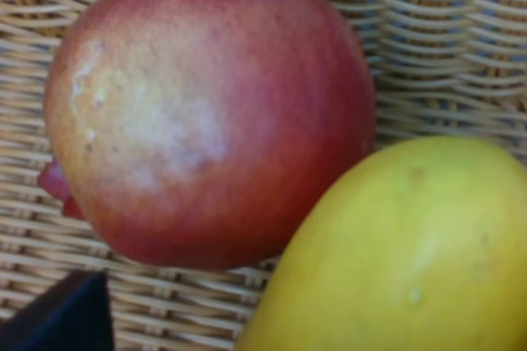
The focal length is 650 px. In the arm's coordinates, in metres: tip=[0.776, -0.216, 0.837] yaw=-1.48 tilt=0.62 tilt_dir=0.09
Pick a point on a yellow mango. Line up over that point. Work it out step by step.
Yellow mango: pixel (413, 270)
Where the gripper would land: (332, 296)
Gap right in the picture: about 0.011 m
Gap up in the picture: about 0.005 m
Picture right, in the arm's axes = (cos(yaw), sin(yaw)) = (cos(-1.48), sin(-1.48)) = (0.091, -0.996)
Picture up, in the arm's axes = (-sin(yaw), cos(yaw)) = (0.996, 0.091)
Move = gap right * picture right + gap up * picture up = 0.011 * (0.091, -0.996) + 0.005 * (0.996, 0.091) = (0.006, -0.011) m
New position = tip + move = (0.776, -0.216) + (0.006, -0.011) = (0.782, -0.227) m
Length of the move = sqrt(0.006^2 + (-0.011)^2) = 0.013 m
Lined up to begin with (within 0.02 m)? 0.013 < 0.02, so yes
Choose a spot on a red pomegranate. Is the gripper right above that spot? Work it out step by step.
Red pomegranate: pixel (203, 109)
Where the gripper would land: (332, 296)
Gap right in the picture: about -0.026 m
Gap up in the picture: about 0.037 m
Picture right, in the arm's axes = (cos(yaw), sin(yaw)) = (cos(-1.48), sin(-1.48)) = (0.091, -0.996)
Picture up, in the arm's axes = (-sin(yaw), cos(yaw)) = (0.996, 0.091)
Move = gap right * picture right + gap up * picture up = -0.026 * (0.091, -0.996) + 0.037 * (0.996, 0.091) = (0.034, 0.029) m
New position = tip + move = (0.776, -0.216) + (0.034, 0.029) = (0.810, -0.187) m
Length of the move = sqrt(0.034^2 + 0.029^2) = 0.045 m
Lined up (within 0.02 m)? 0.045 >= 0.02, so no
